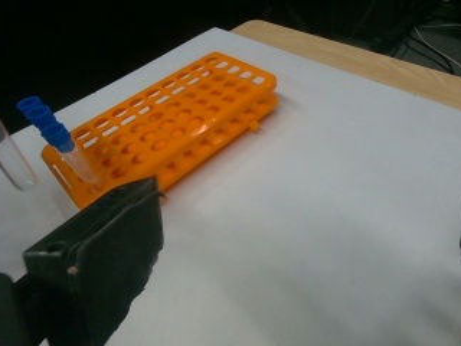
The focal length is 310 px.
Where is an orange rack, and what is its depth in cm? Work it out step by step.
Position in the image: (154, 136)
Endpoints: (65, 190), (270, 74)
Size in the image = sqrt((270 - 65)^2 + (190 - 74)^2) = 236 px
True size ≈ 24.0 cm
Distance from the camera = focal length * true size / size in the image = 310 * 24.0 / 236 = 31.5 cm
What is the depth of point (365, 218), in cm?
28.1
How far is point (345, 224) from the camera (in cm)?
27.9
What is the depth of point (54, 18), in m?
0.729
